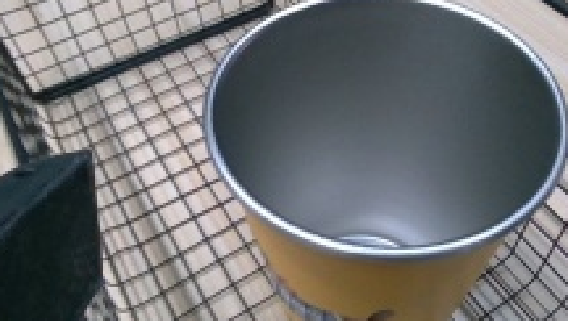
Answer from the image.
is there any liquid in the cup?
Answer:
No, the cup looks empty.
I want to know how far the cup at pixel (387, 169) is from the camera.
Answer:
21.1 cm
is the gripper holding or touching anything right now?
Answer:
No, the dark gripper part at the left edge doesn't appear to be holding or touching anything.
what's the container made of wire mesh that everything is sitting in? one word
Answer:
Basket
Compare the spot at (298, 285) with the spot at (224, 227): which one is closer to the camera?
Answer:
the spot at (298, 285)
